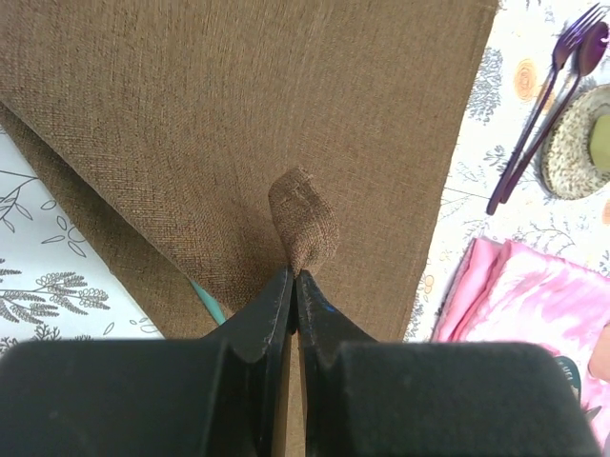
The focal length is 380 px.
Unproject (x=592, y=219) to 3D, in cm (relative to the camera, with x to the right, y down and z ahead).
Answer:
(35.9, -1.5, 45.0)

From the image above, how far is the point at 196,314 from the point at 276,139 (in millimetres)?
110

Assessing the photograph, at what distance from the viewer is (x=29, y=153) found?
0.521 ft

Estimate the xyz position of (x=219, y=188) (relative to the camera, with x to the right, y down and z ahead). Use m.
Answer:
(-0.041, -0.022, 0.195)

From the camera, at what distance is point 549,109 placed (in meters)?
0.357

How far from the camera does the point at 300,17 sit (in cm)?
21.1

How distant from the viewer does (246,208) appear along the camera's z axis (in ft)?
0.639

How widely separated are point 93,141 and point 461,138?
0.265 metres

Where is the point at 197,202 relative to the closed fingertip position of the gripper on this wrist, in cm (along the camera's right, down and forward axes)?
(-4.6, -3.2, 2.7)

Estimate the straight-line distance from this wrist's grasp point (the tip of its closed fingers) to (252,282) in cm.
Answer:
2.3

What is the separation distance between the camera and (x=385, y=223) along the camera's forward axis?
27.5cm

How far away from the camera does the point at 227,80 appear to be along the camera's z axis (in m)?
0.196

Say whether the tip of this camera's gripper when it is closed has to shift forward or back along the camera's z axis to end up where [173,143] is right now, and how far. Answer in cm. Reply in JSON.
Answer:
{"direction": "forward", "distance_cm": 3.6}

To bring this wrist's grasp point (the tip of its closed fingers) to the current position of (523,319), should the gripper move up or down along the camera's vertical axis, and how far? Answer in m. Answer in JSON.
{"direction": "down", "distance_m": 0.077}

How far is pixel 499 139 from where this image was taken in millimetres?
327

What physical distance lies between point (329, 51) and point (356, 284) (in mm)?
156

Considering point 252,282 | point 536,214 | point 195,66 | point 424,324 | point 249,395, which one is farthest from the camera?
point 536,214

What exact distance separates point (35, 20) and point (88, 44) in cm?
1.9

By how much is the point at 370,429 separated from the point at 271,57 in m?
0.210

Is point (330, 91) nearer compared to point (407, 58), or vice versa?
point (330, 91)

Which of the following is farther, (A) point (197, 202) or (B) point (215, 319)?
(B) point (215, 319)

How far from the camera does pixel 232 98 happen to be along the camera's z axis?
0.199 m

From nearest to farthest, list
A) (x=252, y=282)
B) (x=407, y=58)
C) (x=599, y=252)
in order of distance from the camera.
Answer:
(x=252, y=282) → (x=407, y=58) → (x=599, y=252)

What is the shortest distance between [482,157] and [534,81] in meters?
0.095

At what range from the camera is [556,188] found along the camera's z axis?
0.375 m

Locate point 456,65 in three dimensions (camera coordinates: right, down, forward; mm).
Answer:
(120, -126, 280)
